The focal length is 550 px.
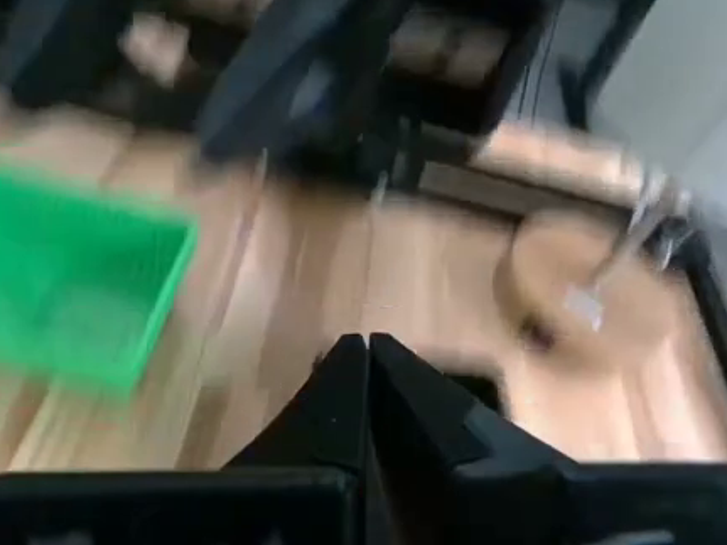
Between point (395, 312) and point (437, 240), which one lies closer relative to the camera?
point (395, 312)

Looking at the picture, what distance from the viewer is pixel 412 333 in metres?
0.420

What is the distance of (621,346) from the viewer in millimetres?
422

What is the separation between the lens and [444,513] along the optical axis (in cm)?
6.2

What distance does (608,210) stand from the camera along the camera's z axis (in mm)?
563

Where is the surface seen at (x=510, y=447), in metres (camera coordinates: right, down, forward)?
(0.016, 0.020, 0.064)

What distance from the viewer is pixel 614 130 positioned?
1.088 feet

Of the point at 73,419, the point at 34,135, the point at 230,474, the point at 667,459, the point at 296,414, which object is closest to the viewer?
the point at 230,474

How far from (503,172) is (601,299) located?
167 mm

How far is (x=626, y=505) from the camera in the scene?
0.037 metres

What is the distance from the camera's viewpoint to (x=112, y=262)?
14.31 inches

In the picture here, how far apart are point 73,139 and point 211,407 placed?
281 mm

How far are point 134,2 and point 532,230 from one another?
402mm

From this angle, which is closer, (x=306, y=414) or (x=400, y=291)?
(x=306, y=414)

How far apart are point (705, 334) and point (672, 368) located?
2.47 inches

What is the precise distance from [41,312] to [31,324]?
0.041 ft

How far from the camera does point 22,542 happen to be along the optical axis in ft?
0.113

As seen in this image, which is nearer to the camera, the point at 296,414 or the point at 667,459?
the point at 296,414

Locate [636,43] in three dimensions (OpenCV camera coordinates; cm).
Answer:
(15.3, -12.9, 31.7)

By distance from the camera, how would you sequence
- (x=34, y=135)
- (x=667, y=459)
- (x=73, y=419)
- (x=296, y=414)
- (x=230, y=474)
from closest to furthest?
1. (x=230, y=474)
2. (x=296, y=414)
3. (x=73, y=419)
4. (x=667, y=459)
5. (x=34, y=135)

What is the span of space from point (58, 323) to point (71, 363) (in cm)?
8.2

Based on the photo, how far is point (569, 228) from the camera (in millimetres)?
496

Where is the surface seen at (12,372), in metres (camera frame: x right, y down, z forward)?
(-0.216, 0.061, 0.320)
